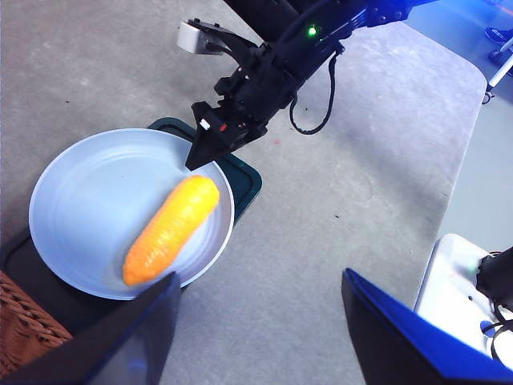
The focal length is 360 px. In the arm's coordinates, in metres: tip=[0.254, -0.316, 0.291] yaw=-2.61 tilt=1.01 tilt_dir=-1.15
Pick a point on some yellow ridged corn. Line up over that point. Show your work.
Yellow ridged corn: at (191, 202)
Going straight down, the gripper lands: below the image
Error right in the image ≈ -0.041 m
Error up in the image ≈ 0.175 m
Image right, in the arm's axes = (cos(yaw), sin(yaw)) = (cos(-2.61), sin(-2.61)) = (-0.862, -0.507)
Image up, in the arm's axes = (-sin(yaw), cos(yaw)) = (0.507, -0.862)
Move = error right × image right + error up × image up = -0.041 × (-0.862, -0.507) + 0.175 × (0.507, -0.862) = (0.124, -0.130) m
New position = tip + move = (0.254, -0.316) + (0.124, -0.130) = (0.378, -0.446) m
Length of the move = √(0.124² + (-0.130)²) = 0.180 m
Already lined up (within 0.02 m)? 0.180 ≥ 0.02, so no
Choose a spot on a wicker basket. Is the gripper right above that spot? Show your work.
Wicker basket: at (29, 330)
Going straight down, the gripper lands: below the image
Error right in the image ≈ -0.147 m
Error up in the image ≈ 0.033 m
Image right, in the arm's axes = (cos(yaw), sin(yaw)) = (cos(-2.61), sin(-2.61)) = (-0.862, -0.507)
Image up, in the arm's axes = (-sin(yaw), cos(yaw)) = (0.507, -0.862)
Move = error right × image right + error up × image up = -0.147 × (-0.862, -0.507) + 0.033 × (0.507, -0.862) = (0.143, 0.046) m
New position = tip + move = (0.254, -0.316) + (0.143, 0.046) = (0.397, -0.270) m
Length of the move = √(0.143² + 0.046²) = 0.150 m
Lined up (within 0.02 m)? 0.150 ≥ 0.02, so no
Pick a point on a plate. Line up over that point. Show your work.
Plate: at (97, 196)
Going straight down, the gripper lands: below the image
Error right in the image ≈ -0.146 m
Error up in the image ≈ 0.192 m
Image right, in the arm's axes = (cos(yaw), sin(yaw)) = (cos(-2.61), sin(-2.61)) = (-0.862, -0.507)
Image up, in the arm's axes = (-sin(yaw), cos(yaw)) = (0.507, -0.862)
Move = error right × image right + error up × image up = -0.146 × (-0.862, -0.507) + 0.192 × (0.507, -0.862) = (0.223, -0.091) m
New position = tip + move = (0.254, -0.316) + (0.223, -0.091) = (0.477, -0.407) m
Length of the move = √(0.223² + (-0.091)²) = 0.241 m
Already lined up (within 0.02 m)? 0.241 ≥ 0.02, so no
